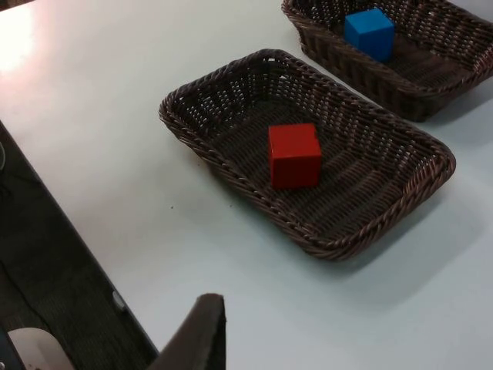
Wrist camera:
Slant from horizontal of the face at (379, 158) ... 67°
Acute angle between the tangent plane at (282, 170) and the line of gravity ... 2°
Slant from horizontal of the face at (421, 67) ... 1°
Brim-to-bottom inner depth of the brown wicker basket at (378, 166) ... 5.3 cm
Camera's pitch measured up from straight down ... 43°
